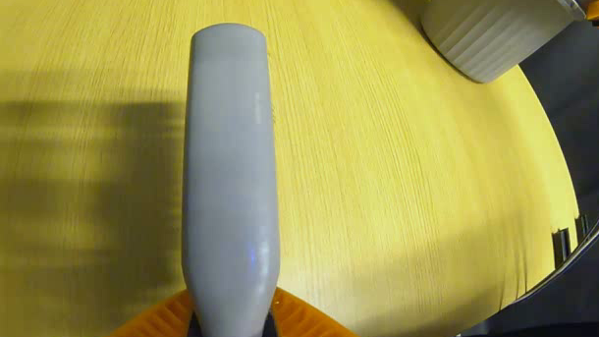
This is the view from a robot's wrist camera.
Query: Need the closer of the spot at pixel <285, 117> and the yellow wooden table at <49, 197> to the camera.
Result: That's the yellow wooden table at <49, 197>.
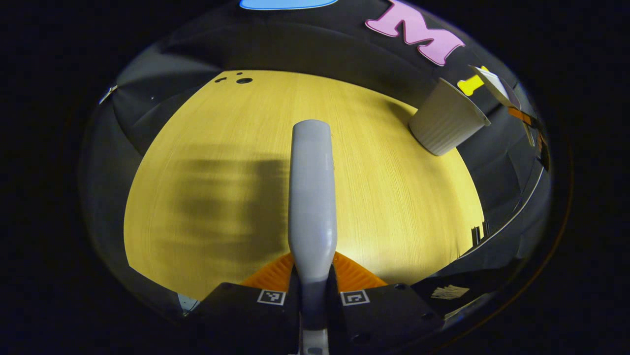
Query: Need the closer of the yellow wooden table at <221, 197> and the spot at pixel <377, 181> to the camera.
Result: That's the yellow wooden table at <221, 197>.
